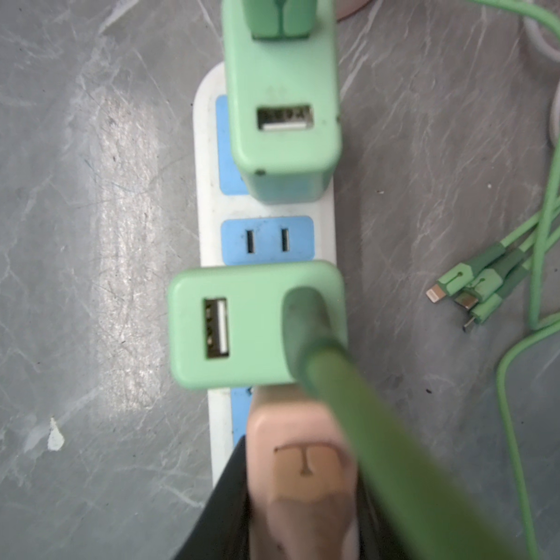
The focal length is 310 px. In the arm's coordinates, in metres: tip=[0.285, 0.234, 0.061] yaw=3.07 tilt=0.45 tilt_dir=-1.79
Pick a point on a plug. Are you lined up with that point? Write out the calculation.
Plug: at (298, 484)
Where the gripper would land: (300, 449)
Error right in the image: about -0.002 m
Error up in the image: about 0.010 m (measured parallel to the ground, though from here the point appears below the landing spot)
Image right, in the arm's axes = (cos(yaw), sin(yaw)) = (cos(3.07), sin(3.07)) = (-0.997, 0.072)
Image up, in the arm's axes = (-sin(yaw), cos(yaw)) = (-0.072, -0.997)
Move = error right * image right + error up * image up = -0.002 * (-0.997, 0.072) + 0.010 * (-0.072, -0.997) = (0.001, -0.010) m
New position = tip + move = (0.285, 0.234) + (0.001, -0.010) = (0.286, 0.224) m
Distance to move = sqrt(0.001^2 + (-0.010)^2) = 0.010 m
Lined up (within 0.02 m)? 0.010 < 0.02, so yes
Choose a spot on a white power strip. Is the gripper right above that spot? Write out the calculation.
White power strip: at (209, 252)
Where the gripper would land: (300, 449)
Error right in the image: about -0.029 m
Error up in the image: about 0.056 m
Image right, in the arm's axes = (cos(yaw), sin(yaw)) = (cos(3.07), sin(3.07)) = (-0.997, 0.072)
Image up, in the arm's axes = (-sin(yaw), cos(yaw)) = (-0.072, -0.997)
Move = error right * image right + error up * image up = -0.029 * (-0.997, 0.072) + 0.056 * (-0.072, -0.997) = (0.025, -0.058) m
New position = tip + move = (0.285, 0.234) + (0.025, -0.058) = (0.310, 0.176) m
Distance to move = sqrt(0.025^2 + (-0.058)^2) = 0.063 m
Lined up (within 0.02 m)? 0.063 >= 0.02, so no
